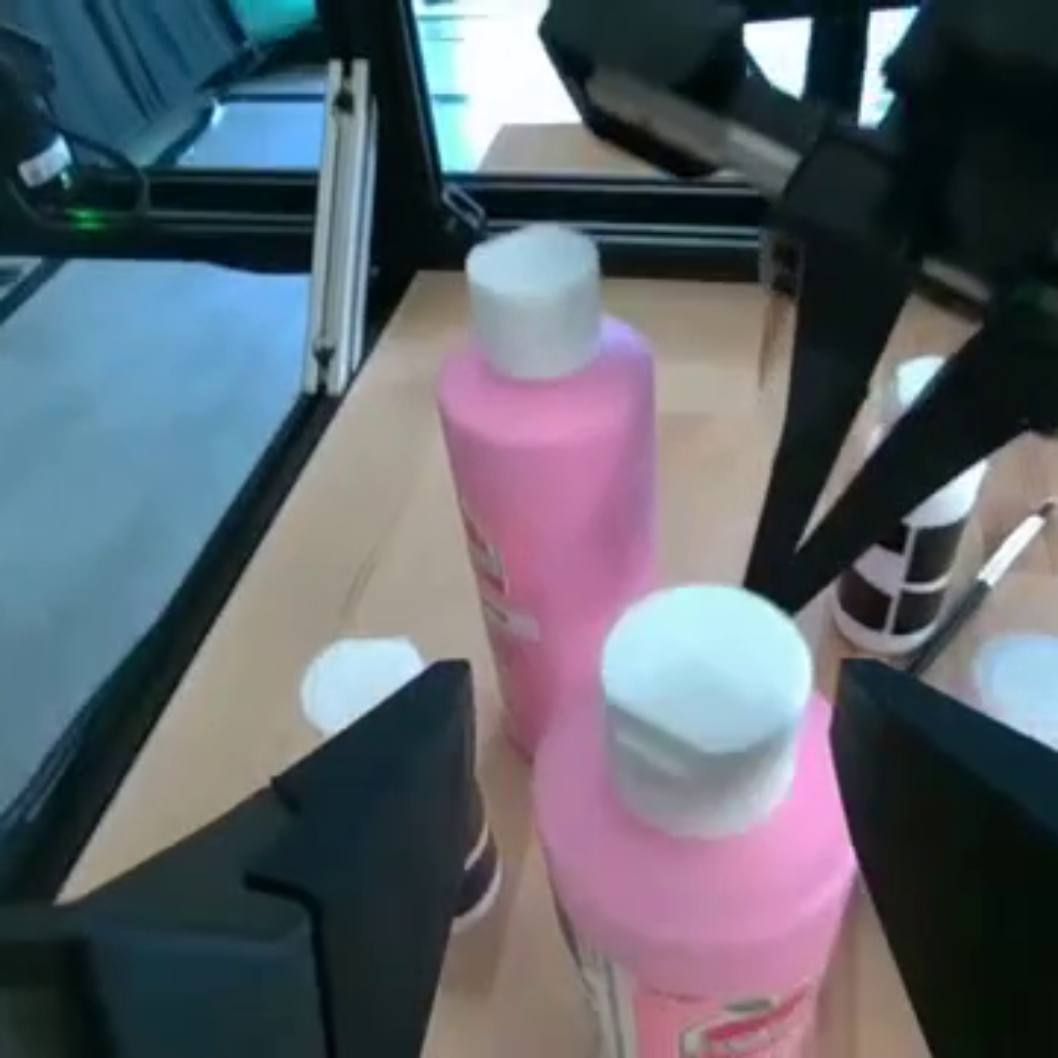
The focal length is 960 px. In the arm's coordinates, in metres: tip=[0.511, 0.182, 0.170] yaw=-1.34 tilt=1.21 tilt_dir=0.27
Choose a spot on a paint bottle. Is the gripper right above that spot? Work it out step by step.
Paint bottle: at (712, 792)
Going straight down, the gripper lands at: (676, 759)
Gap right in the image: about 0.005 m
Gap up in the image: about 0.000 m
Image right, in the arm's axes = (cos(yaw), sin(yaw)) = (cos(-1.34), sin(-1.34)) = (0.229, -0.973)
Image up, in the arm's axes = (-sin(yaw), cos(yaw)) = (0.973, 0.229)
Move = gap right * image right + gap up * image up = 0.005 * (0.229, -0.973) + 0.000 * (0.973, 0.229) = (0.001, -0.005) m
Target = tip + move = (0.511, 0.182) + (0.001, -0.005) = (0.512, 0.177) m
Distance to move = sqrt(0.001^2 + (-0.005)^2) = 0.005 m
Lined up (within 0.02 m)? 0.005 < 0.02, so yes
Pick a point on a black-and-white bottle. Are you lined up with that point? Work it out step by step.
Black-and-white bottle: at (906, 559)
Going straight down, the gripper lands at: (676, 759)
Gap right in the image: about 0.075 m
Gap up in the image: about 0.137 m
Image right, in the arm's axes = (cos(yaw), sin(yaw)) = (cos(-1.34), sin(-1.34)) = (0.229, -0.973)
Image up, in the arm's axes = (-sin(yaw), cos(yaw)) = (0.973, 0.229)
Move = gap right * image right + gap up * image up = 0.075 * (0.229, -0.973) + 0.137 * (0.973, 0.229) = (0.150, -0.042) m
Target = tip + move = (0.511, 0.182) + (0.150, -0.042) = (0.661, 0.140) m
Distance to move = sqrt(0.150^2 + (-0.042)^2) = 0.156 m
Lined up (within 0.02 m)? 0.156 >= 0.02, so no
